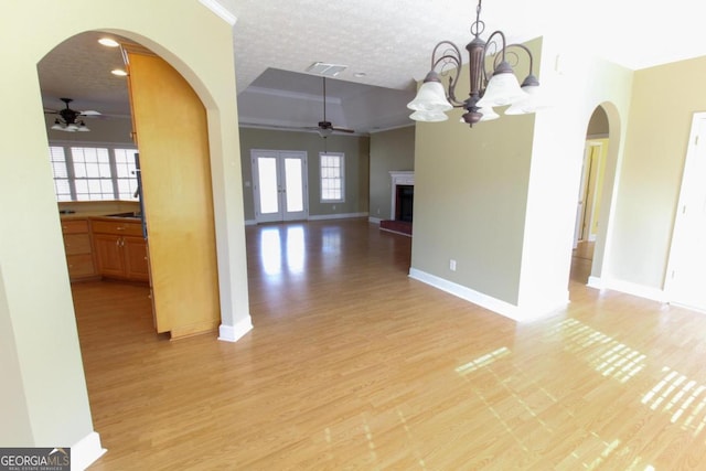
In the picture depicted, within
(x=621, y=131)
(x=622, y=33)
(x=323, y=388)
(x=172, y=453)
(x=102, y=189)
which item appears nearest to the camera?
(x=172, y=453)

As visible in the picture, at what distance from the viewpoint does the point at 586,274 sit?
4770 mm

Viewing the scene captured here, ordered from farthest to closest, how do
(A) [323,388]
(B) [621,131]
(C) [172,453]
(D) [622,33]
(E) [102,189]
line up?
1. (E) [102,189]
2. (B) [621,131]
3. (D) [622,33]
4. (A) [323,388]
5. (C) [172,453]

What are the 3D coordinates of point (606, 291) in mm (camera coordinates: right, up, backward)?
(3208, -713, -4086)

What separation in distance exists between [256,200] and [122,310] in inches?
234

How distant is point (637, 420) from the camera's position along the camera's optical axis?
75.7 inches

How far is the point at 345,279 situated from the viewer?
459 cm

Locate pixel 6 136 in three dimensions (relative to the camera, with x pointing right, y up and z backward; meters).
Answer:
(-1.33, 0.38, -1.24)

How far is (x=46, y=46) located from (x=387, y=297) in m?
3.43

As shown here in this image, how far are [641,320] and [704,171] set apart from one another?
171 cm

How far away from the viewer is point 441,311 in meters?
3.48

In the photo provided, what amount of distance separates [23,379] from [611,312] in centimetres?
465

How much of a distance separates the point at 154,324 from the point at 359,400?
7.10 ft

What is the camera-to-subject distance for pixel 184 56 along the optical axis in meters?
2.18

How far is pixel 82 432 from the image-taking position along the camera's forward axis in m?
1.62

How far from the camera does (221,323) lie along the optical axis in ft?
9.87

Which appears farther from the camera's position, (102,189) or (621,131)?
(102,189)

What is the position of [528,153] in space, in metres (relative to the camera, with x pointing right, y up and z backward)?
(1.63, 0.76, -2.99)

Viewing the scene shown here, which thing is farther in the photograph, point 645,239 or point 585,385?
point 645,239

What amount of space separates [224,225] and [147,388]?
1.28 metres

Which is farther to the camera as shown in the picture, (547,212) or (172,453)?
(547,212)

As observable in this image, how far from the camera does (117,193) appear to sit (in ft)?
24.4

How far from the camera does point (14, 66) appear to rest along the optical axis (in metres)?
1.25
